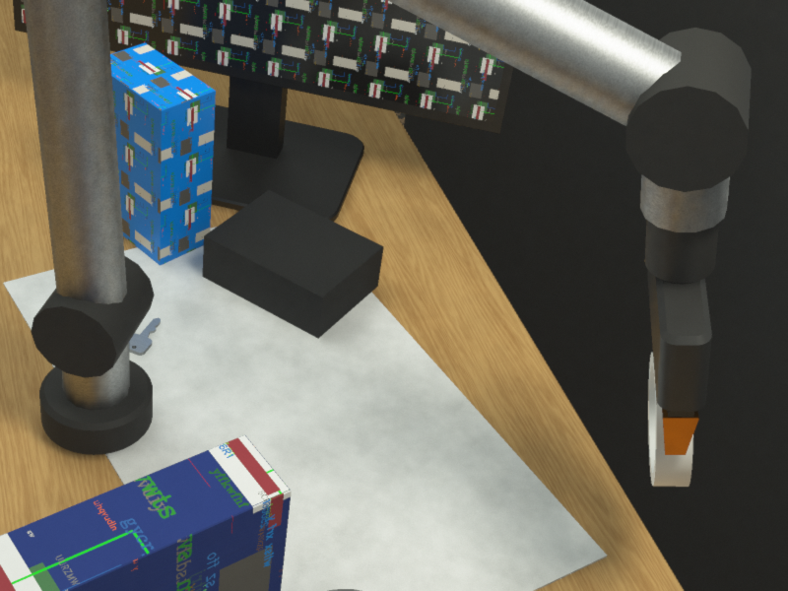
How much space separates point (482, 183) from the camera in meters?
2.024

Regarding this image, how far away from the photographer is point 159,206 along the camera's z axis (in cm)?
116.1

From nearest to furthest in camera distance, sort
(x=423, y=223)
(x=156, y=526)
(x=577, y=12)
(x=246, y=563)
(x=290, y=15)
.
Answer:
1. (x=577, y=12)
2. (x=156, y=526)
3. (x=246, y=563)
4. (x=290, y=15)
5. (x=423, y=223)

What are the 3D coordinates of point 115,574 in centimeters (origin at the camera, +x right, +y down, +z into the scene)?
(-16.3, 16.4, 75.3)

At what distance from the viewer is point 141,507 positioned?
78.7cm

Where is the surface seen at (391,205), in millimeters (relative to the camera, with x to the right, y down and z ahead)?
(-3, -93, 1328)

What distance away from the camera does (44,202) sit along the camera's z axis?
4.134 ft

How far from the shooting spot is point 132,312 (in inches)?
37.88

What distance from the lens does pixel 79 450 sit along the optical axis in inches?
39.60

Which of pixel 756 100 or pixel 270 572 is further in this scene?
pixel 756 100

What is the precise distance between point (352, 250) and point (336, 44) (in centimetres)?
21.1

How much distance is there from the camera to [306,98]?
147.1cm

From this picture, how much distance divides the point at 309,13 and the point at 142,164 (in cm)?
22.2

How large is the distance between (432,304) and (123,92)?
343 millimetres

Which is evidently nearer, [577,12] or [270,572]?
[577,12]

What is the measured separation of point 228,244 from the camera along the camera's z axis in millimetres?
1161

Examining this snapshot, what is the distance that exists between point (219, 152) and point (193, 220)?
16.1 cm
